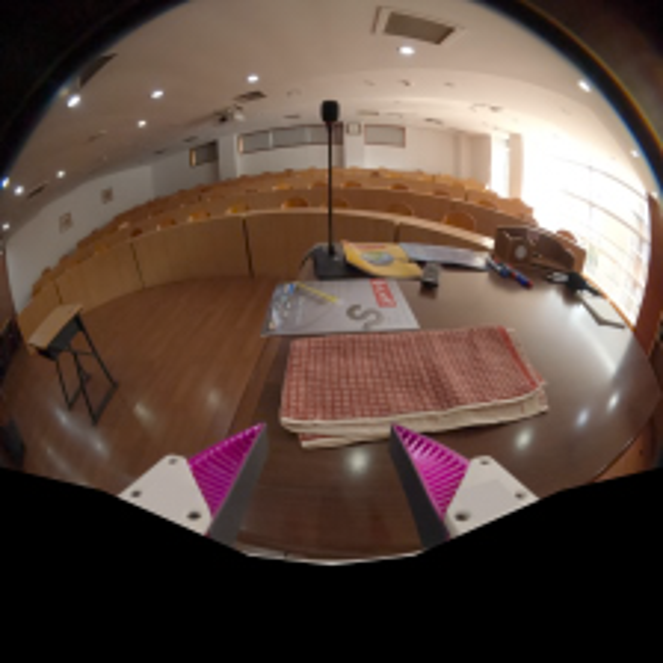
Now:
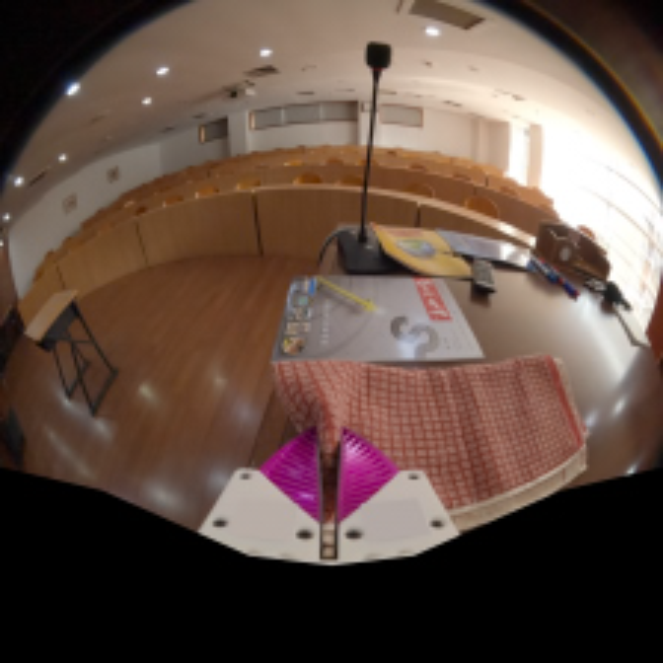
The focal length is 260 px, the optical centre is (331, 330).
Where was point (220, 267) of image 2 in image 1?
[213, 289]
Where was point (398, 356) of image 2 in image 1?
[350, 329]
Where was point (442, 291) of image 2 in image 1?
[392, 287]
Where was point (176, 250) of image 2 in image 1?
[170, 272]
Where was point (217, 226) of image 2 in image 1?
[210, 249]
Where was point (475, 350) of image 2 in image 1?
[411, 324]
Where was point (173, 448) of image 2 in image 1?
[172, 453]
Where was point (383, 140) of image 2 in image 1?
[367, 161]
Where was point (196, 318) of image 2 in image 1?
[192, 335]
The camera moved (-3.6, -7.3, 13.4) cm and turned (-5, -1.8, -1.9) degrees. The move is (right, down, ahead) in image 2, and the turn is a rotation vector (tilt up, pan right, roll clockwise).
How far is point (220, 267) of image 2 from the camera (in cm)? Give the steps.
Same point in image 1: (213, 289)
Lens distortion: too large to triangulate
Depth by eye ≈ 267.6 cm
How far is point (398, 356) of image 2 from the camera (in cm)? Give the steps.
Same point in image 1: (350, 329)
Lens distortion: small
With the camera's turn undone = (350, 329) rotated by (5, 1.8, 1.9) degrees = (359, 307)
Parallax in y = 307 - 356 = -49 px
Pixels from centre = 307 - 330 = -23 px
Depth = (focal length × move down - pixels from centre × move ahead) / parallax = (260 × (-7.3) - (-23) × 13.4) / (-49) = (-1898 - (-308.2)) / (-49) = -1589.8 / (-49) = 32.4 cm
